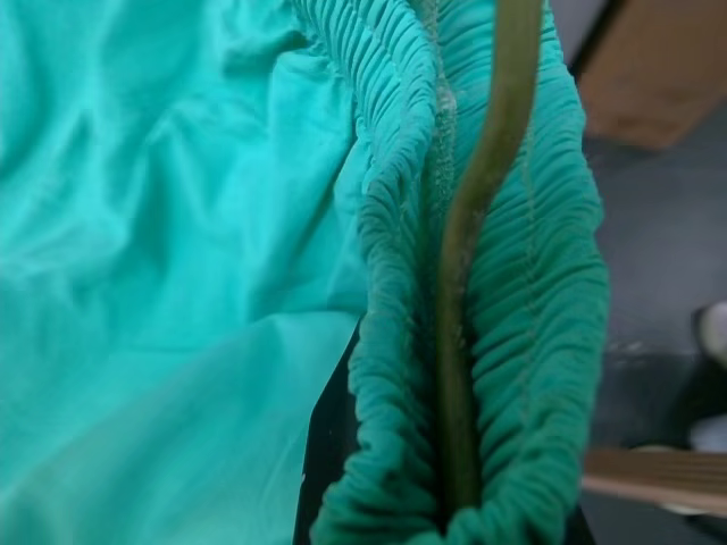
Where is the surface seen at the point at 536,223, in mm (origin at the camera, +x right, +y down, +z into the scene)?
(27, -8, 68)

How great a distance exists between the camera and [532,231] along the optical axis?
6.7 cm

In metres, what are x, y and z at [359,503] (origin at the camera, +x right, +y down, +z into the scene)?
(0.000, 0.031, 0.061)

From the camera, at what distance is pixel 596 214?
0.219ft

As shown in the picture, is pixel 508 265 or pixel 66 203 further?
pixel 66 203

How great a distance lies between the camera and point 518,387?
64mm

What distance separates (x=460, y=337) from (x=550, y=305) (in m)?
0.014

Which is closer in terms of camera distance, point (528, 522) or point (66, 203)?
point (528, 522)

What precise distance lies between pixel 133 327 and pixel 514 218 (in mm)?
110

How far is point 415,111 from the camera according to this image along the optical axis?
0.254ft

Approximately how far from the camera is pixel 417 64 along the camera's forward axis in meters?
0.084

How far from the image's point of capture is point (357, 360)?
0.062 metres

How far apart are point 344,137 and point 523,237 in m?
0.063

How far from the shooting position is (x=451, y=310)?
0.065m

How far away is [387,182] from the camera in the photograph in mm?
69

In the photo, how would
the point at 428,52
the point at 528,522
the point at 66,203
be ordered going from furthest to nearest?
the point at 66,203 > the point at 428,52 > the point at 528,522

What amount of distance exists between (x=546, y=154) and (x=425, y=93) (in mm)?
24
